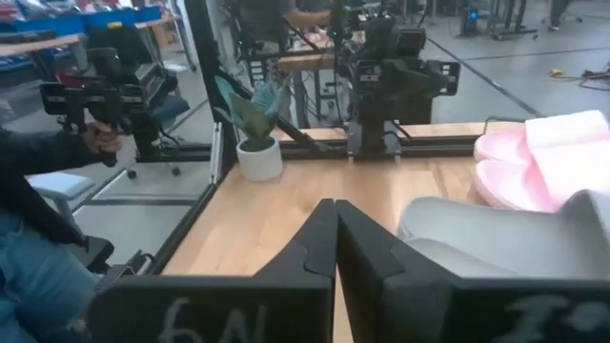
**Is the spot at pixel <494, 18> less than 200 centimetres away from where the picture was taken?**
No.

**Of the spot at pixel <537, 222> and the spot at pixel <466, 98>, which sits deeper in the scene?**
The spot at pixel <466, 98>.

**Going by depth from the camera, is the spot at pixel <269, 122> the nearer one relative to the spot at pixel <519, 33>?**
Yes.

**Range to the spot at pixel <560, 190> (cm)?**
27.8 centimetres.

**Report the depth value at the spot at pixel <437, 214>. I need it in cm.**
27.5 centimetres.

